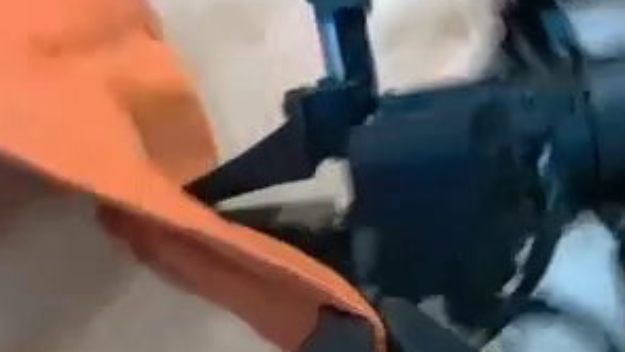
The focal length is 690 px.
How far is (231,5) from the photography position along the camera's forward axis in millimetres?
360

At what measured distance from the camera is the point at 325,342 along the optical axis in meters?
0.084

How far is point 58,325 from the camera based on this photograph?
0.261 metres

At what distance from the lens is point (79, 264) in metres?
0.271

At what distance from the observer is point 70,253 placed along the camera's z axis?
0.269m

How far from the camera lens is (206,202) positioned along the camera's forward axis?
0.252 metres

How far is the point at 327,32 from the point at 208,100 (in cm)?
12.6

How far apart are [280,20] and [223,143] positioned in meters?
0.089

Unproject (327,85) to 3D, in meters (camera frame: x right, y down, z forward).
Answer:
(0.005, -0.030, 0.231)

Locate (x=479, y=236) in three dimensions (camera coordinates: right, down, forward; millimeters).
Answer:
(46, 17, 191)

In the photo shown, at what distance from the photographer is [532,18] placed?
2.193 feet

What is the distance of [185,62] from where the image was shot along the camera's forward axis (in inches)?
12.97

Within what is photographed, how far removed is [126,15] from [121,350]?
0.461 ft

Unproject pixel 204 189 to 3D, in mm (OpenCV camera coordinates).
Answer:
(-40, 5, 252)

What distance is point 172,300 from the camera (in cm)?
30.3
